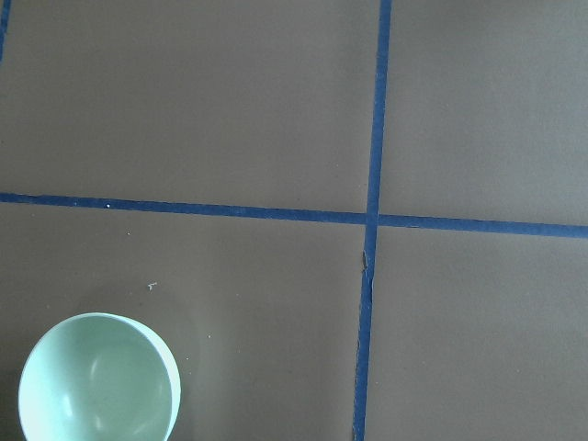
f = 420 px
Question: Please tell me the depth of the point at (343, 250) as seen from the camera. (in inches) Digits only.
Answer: 14.8

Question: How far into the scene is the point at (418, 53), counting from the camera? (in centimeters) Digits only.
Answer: 38.0

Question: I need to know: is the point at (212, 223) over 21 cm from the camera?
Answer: Yep

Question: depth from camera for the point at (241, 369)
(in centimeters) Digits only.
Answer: 37.8

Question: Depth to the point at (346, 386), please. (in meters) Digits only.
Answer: 0.364

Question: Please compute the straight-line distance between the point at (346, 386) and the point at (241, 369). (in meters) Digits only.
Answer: 0.094

